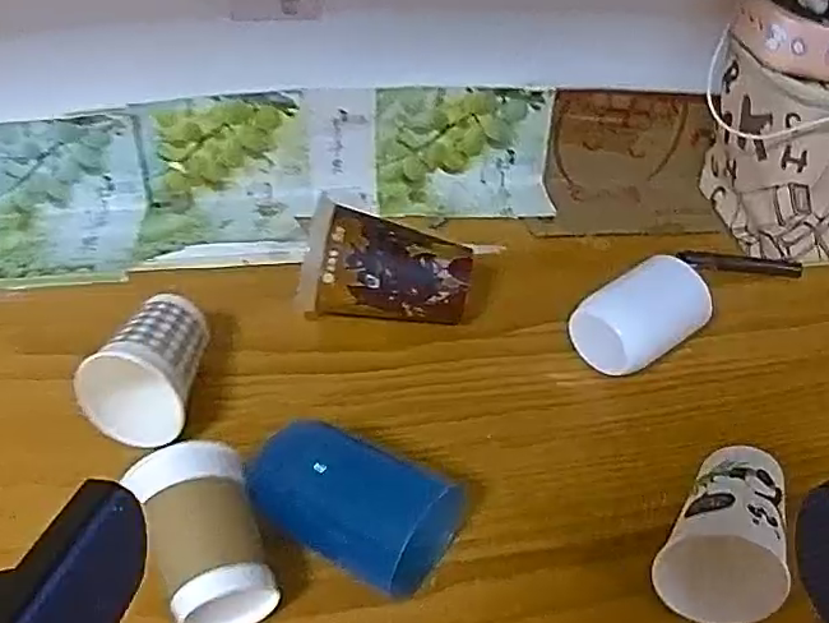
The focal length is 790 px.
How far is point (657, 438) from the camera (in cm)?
49.3
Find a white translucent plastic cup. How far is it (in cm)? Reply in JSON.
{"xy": [642, 314], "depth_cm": 52.0}
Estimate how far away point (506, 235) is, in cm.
67.5
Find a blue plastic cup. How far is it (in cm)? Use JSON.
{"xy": [359, 504], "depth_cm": 37.5}
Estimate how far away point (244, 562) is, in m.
0.348
